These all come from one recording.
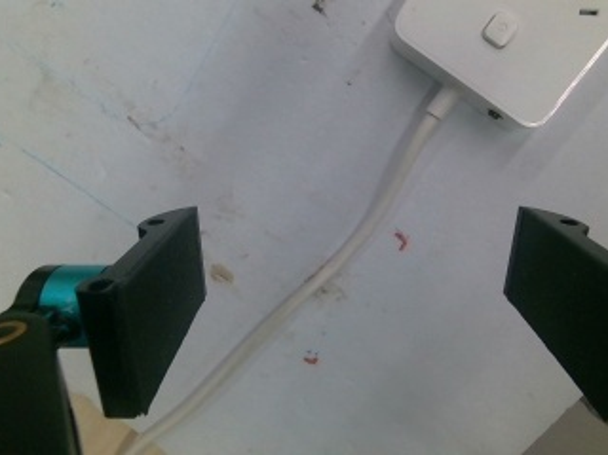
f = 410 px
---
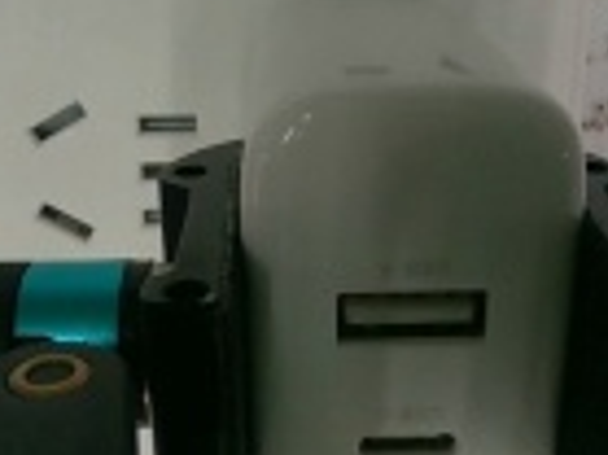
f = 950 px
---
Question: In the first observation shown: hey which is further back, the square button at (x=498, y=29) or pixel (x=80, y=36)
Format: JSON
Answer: {"value": "pixel (x=80, y=36)"}

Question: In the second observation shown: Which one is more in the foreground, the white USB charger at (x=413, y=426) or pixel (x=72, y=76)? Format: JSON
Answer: {"value": "white USB charger at (x=413, y=426)"}

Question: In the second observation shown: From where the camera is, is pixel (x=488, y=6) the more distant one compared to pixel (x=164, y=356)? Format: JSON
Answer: {"value": true}

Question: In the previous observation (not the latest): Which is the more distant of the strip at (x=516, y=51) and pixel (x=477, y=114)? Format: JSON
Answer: {"value": "pixel (x=477, y=114)"}

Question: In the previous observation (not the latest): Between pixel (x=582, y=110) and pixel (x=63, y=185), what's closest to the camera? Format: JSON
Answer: {"value": "pixel (x=582, y=110)"}

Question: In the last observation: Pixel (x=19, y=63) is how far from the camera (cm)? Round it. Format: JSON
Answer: {"value_cm": 12}

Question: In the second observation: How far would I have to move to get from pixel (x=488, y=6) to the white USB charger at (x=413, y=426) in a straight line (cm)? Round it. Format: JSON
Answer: {"value_cm": 6}

